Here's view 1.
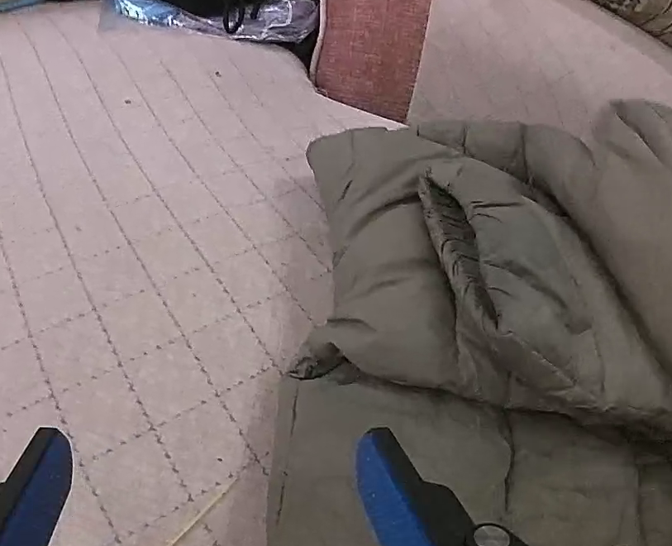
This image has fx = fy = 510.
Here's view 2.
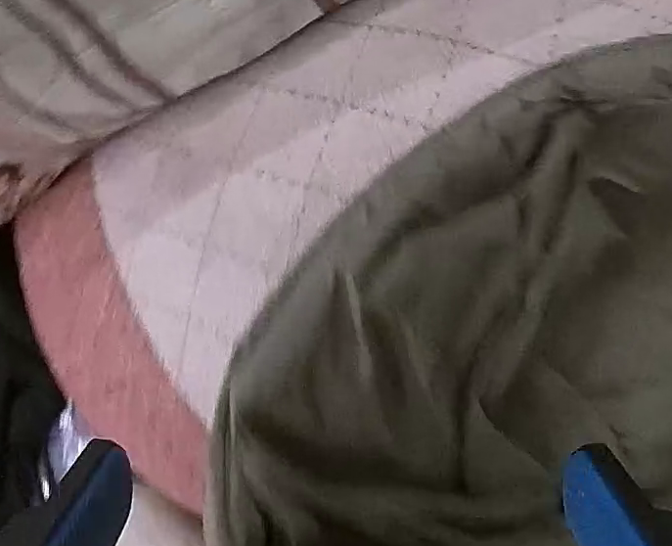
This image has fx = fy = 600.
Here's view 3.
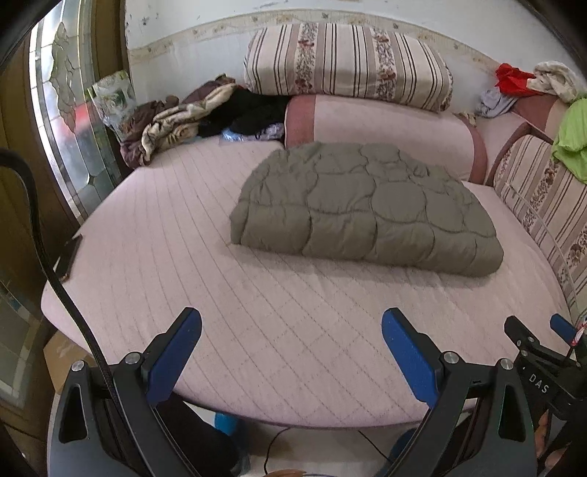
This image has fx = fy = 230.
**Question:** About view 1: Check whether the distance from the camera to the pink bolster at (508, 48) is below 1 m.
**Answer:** yep

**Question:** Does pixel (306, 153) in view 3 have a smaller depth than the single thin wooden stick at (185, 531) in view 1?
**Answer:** nope

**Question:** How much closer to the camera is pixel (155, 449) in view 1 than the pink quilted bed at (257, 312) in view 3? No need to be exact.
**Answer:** 0.11 m

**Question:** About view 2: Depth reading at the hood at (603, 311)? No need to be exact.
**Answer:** 0.17 m

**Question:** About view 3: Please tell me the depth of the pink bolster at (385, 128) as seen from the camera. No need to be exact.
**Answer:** 0.61 m

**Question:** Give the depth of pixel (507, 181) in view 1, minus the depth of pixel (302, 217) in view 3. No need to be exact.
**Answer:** -0.07 m

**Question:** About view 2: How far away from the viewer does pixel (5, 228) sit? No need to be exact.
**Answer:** 0.30 m

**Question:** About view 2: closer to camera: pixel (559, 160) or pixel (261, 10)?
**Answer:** pixel (559, 160)

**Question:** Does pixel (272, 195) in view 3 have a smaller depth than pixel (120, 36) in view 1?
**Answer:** yep

